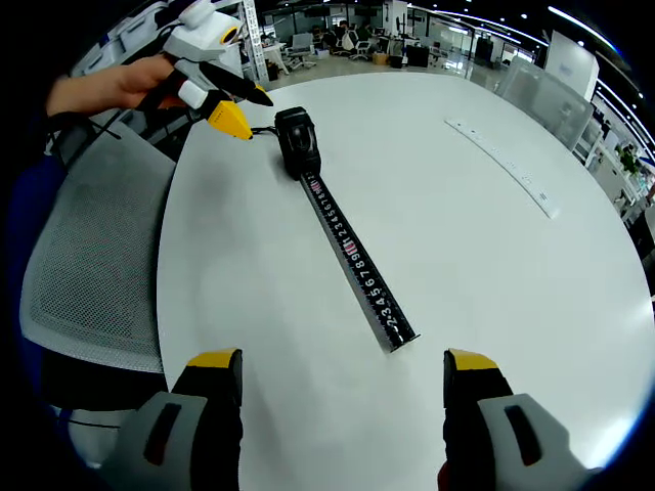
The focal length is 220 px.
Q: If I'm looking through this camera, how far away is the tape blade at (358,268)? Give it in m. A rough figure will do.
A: The tape blade at (358,268) sits about 0.19 m away.
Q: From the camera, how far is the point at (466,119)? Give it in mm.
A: Estimated at 371 mm.
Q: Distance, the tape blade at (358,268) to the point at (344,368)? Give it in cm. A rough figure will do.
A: Straight line: 9 cm.
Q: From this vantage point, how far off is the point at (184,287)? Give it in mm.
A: Looks like 209 mm.
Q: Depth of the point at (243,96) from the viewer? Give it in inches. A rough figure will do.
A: 9 in.
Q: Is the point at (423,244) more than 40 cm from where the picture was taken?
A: No.
